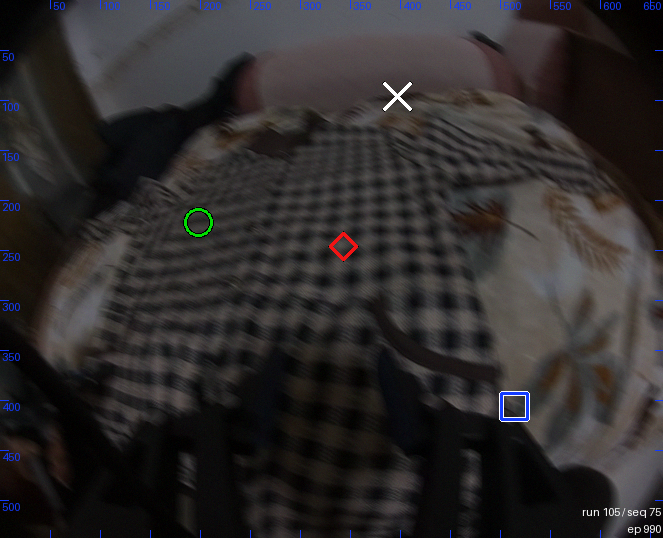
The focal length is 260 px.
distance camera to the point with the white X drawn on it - 19.3 inches
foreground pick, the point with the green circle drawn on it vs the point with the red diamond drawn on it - the point with the red diamond drawn on it
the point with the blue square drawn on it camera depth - 5.3 inches
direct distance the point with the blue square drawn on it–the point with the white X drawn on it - 26.2 inches
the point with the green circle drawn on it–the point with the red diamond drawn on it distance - 8.5 inches
